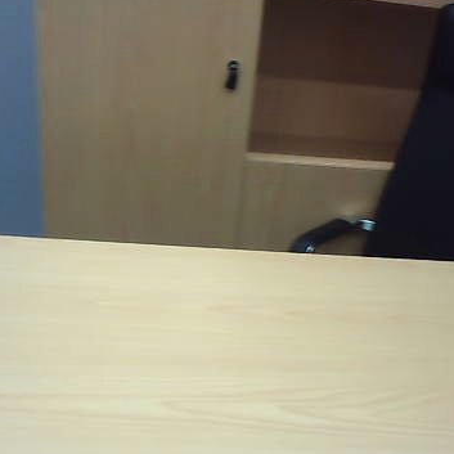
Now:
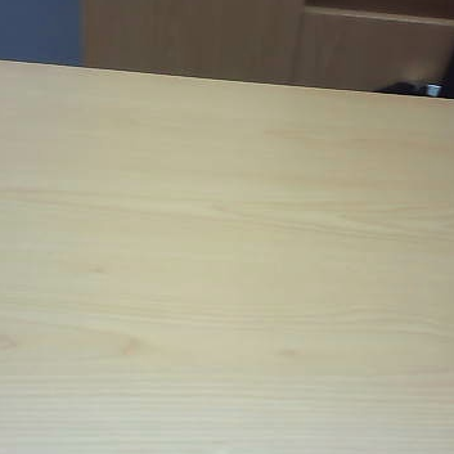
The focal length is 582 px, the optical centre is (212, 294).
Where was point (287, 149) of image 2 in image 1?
[232, 329]
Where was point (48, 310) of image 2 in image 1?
out of view
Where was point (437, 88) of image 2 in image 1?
[371, 223]
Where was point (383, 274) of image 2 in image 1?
out of view
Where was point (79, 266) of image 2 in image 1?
out of view
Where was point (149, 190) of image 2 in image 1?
[106, 388]
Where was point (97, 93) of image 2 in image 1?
[57, 270]
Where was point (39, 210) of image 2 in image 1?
[2, 421]
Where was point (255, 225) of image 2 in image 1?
[202, 425]
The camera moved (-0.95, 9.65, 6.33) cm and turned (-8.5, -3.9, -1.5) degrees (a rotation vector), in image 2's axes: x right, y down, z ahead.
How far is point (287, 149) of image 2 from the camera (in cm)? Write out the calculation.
Match in image 1: (232, 329)
Lens distortion: small
Corrected for the turn = (232, 329) rotated by (8.5, 3.9, 1.5) degrees = (272, 243)
Disparity in y = 243 − 149 = 94 px
Pixels from centre = 243 − 294 = -51 px
Depth = (focal length × move down − pixels from centre × move ahead) ÷ disparity = (582 × 9.65 − (-51) × 6.33) ÷ 94 = (5616.3 − (-322.83)) ÷ 94 = 5939.13 ÷ 94 = 63.2 cm
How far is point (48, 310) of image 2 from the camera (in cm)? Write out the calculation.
Match in image 1: out of view, so can't triangulate
Estimated depth ≈ 36.4 cm
